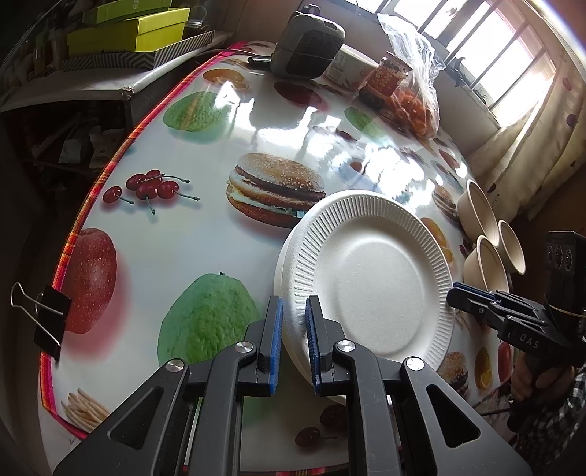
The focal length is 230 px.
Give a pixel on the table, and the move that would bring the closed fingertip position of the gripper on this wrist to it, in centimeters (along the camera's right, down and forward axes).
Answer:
(220, 252), offset (-5.1, -3.0, 2.6)

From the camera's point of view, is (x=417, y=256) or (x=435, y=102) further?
(x=435, y=102)

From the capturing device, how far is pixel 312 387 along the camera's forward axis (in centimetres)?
13.5

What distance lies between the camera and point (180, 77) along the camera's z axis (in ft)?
1.125

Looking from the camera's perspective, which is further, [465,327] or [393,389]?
[465,327]

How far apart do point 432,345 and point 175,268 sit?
21.2cm

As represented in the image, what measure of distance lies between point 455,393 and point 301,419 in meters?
0.115

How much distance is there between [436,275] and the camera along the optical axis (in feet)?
0.603

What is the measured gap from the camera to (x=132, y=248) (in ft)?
0.434

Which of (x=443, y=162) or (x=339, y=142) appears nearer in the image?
(x=339, y=142)

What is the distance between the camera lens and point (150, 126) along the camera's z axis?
7.09 inches

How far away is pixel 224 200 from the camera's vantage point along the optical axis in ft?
0.574

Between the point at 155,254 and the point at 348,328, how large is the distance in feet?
0.471

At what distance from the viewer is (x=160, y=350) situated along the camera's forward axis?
0.374 ft

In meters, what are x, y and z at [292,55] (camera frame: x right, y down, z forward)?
(0.002, -0.306, 0.267)

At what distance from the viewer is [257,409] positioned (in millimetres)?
117

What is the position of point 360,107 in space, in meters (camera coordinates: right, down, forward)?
(0.135, -0.270, 0.366)

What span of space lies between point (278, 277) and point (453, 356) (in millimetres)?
237
